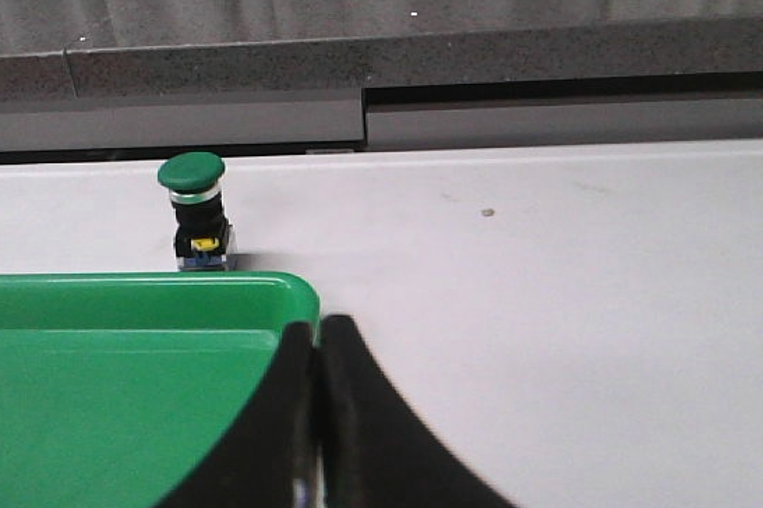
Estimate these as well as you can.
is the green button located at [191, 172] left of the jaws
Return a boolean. True
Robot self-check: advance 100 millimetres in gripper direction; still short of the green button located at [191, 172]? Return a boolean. True
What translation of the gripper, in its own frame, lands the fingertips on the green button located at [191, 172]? Left: 73 millimetres, down: 59 millimetres, forward: 266 millimetres
